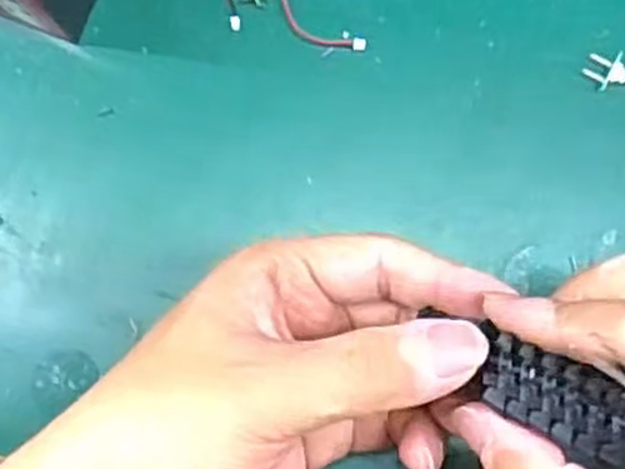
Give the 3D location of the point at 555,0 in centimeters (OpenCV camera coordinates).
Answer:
(9.8, -9.4, 36.4)

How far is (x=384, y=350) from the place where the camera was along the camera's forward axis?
0.815ft

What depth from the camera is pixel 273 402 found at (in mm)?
249

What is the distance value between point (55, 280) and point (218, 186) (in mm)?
78

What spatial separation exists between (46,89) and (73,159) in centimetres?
3.2

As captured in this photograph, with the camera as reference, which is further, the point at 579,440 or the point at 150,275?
the point at 150,275

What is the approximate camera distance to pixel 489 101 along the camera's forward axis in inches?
14.23

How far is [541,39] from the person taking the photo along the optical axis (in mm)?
362

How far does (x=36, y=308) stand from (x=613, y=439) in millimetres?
230

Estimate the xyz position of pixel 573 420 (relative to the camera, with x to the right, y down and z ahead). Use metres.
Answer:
(0.072, 0.052, 0.249)

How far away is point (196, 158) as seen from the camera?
365 mm

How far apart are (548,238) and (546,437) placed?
123 mm

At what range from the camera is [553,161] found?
35.8cm

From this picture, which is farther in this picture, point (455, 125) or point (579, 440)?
point (455, 125)

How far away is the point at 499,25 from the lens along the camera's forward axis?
0.365 m

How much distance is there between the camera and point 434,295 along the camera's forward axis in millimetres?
280

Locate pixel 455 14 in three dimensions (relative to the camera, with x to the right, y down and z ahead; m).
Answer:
(0.058, -0.090, 0.366)

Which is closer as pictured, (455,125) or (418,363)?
(418,363)

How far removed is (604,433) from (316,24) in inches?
7.88

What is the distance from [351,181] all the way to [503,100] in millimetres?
69

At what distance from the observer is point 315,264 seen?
0.282 metres
